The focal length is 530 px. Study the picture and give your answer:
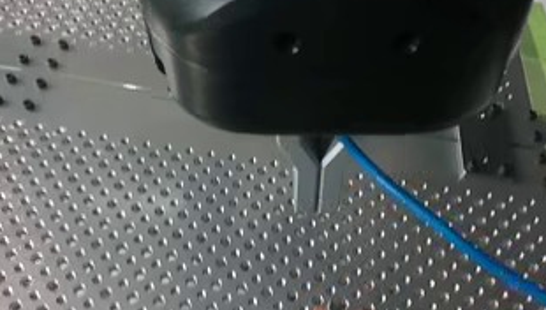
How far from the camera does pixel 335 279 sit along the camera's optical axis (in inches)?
16.76

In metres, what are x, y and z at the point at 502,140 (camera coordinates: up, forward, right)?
(0.015, 0.538, 0.231)

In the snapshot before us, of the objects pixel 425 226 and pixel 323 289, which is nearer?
pixel 323 289

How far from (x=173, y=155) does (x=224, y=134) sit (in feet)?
0.18

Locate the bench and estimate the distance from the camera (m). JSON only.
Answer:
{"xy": [74, 254], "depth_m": 0.420}

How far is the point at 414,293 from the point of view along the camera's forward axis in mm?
426

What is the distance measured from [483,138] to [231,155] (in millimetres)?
253

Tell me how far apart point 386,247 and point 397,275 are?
2.7cm

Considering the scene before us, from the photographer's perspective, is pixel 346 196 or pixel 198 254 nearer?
pixel 198 254

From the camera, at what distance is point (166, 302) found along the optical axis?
0.40m

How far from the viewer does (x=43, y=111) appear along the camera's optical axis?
51.1 centimetres

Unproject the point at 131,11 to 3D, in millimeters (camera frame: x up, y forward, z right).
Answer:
(163, 618, -161)

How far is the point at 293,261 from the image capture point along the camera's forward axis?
43.2 cm

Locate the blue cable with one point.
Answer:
(472, 250)

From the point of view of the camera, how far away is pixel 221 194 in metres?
0.47

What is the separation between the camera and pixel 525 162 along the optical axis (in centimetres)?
52.4

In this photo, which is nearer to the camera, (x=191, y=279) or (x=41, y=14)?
(x=191, y=279)

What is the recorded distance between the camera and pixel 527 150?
1.755 ft

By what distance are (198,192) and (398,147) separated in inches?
7.92
